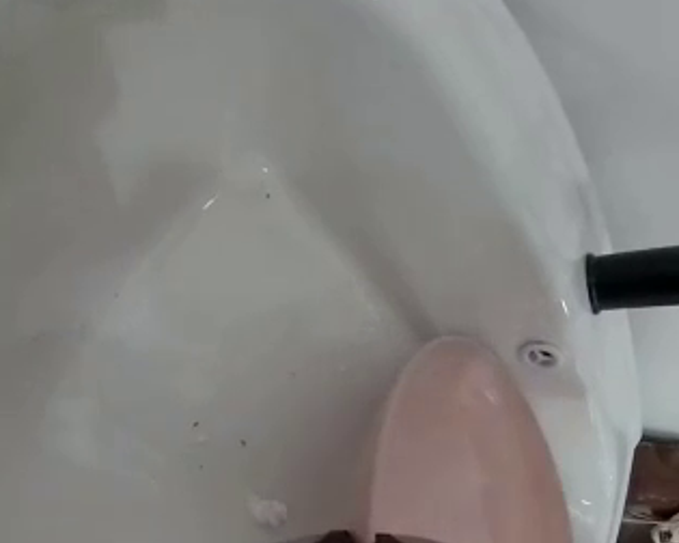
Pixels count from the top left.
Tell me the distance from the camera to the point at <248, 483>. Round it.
14 centimeters
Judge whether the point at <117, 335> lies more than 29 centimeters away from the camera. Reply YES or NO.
NO
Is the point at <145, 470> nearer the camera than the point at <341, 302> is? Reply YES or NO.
YES
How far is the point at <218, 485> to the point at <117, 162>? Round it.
15 centimeters
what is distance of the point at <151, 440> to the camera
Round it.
12 centimeters
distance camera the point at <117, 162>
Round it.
11 centimeters
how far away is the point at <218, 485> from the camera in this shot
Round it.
13 centimeters
